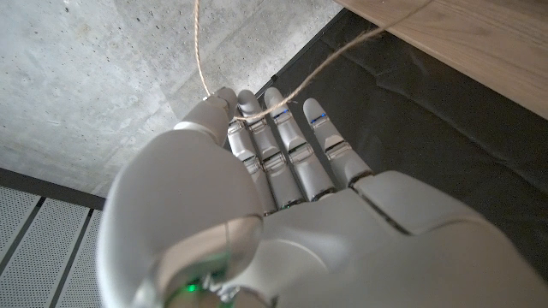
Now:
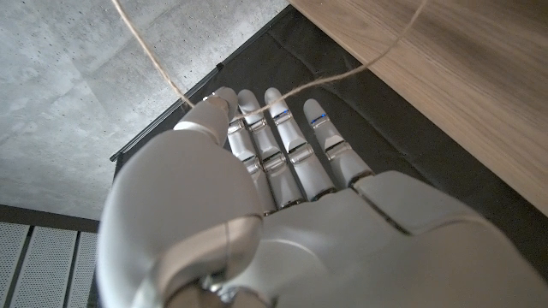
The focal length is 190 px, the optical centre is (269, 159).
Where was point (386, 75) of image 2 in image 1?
[470, 68]
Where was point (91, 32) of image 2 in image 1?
[173, 62]
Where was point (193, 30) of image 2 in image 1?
[251, 48]
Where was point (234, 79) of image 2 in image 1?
[287, 88]
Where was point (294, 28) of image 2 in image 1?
[350, 32]
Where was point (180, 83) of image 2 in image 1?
hidden
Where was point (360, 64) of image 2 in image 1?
[434, 59]
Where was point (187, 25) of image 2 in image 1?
[246, 44]
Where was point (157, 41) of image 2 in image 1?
[222, 62]
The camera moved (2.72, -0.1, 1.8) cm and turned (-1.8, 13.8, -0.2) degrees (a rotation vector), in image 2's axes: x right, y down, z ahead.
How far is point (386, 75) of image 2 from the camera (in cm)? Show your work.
Match in image 1: (470, 68)
Lens distortion: small, but non-square pixels can throw off triangulation
Estimated depth ~ 39.4 cm
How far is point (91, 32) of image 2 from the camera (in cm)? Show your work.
Match in image 1: (173, 62)
Lens distortion: small, but non-square pixels can throw off triangulation
Estimated depth ~ 61.6 cm
